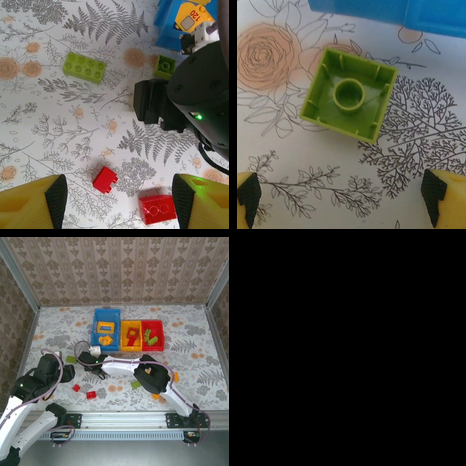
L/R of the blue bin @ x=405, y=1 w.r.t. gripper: right
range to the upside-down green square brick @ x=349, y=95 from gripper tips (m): 0.039
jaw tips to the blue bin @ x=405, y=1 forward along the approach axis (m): 0.007
